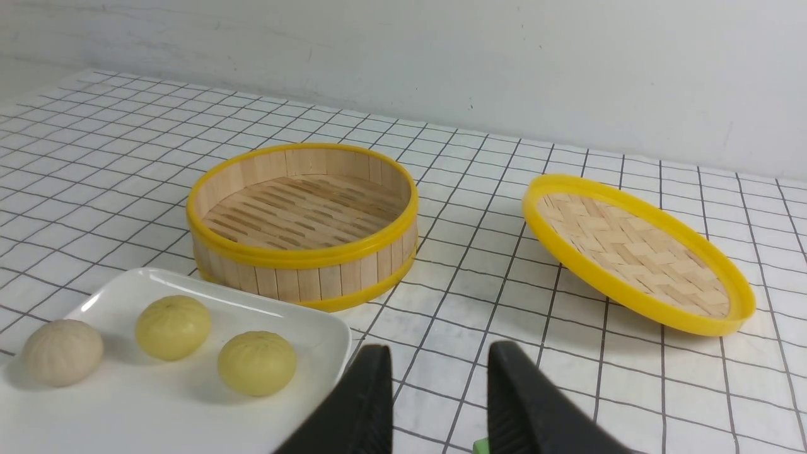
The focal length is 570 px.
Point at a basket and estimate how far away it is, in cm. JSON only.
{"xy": [304, 207], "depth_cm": 61.2}
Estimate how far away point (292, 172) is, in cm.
66.0
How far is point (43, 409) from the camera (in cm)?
41.1
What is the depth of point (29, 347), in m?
0.416
